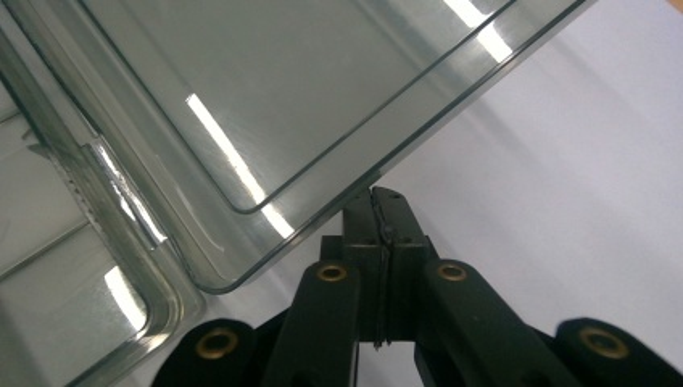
[request] What's the distance from my viewpoint to the surface at (x=292, y=44) (cm)? Just the number.
[reply] 14
[request] Which would the camera see as farther away: the surface at (x=240, y=284) or the surface at (x=487, y=105)?
[reply] surface at (x=487, y=105)
[request] In this picture, how far from the camera is the surface at (x=169, y=215) (cm)? Just the number.
[reply] 11
